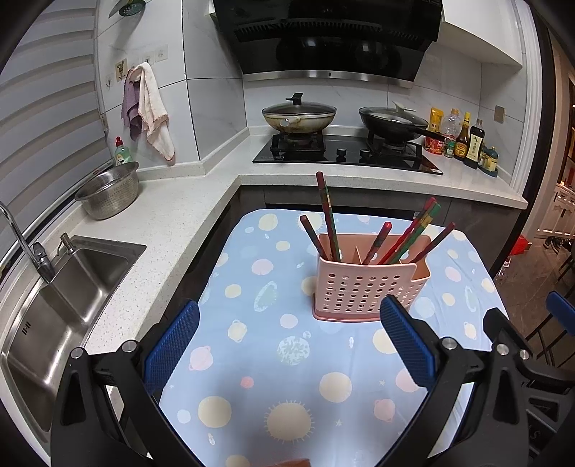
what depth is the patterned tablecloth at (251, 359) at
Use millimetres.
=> 305 millimetres
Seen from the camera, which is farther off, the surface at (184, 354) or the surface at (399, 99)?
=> the surface at (399, 99)
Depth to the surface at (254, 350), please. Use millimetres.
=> 316 millimetres
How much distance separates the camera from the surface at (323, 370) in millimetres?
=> 290 millimetres
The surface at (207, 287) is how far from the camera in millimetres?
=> 427 millimetres
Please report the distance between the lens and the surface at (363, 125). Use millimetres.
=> 1090 millimetres
